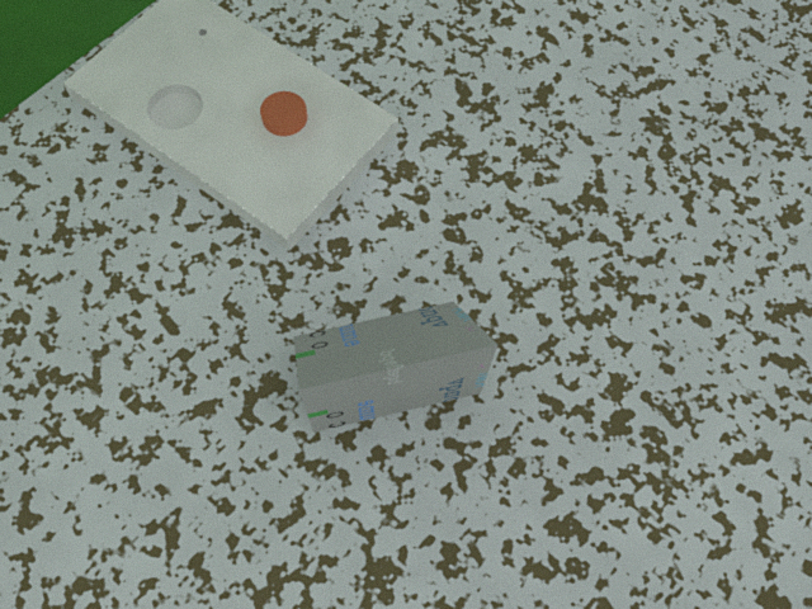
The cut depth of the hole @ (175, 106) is 0.3 inches.
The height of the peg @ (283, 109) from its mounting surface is 0.3 inches.
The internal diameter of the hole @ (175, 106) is 1.4 inches.
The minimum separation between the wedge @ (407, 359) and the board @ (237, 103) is 2.2 inches.
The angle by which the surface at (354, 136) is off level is 0 deg.
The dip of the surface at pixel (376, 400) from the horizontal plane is 90 deg.
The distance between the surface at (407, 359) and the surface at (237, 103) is 8.9 inches.
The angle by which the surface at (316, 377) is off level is 53 deg.
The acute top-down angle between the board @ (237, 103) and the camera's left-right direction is 37 deg.
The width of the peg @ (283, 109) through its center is 1.1 inches.
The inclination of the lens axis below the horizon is 66 deg.
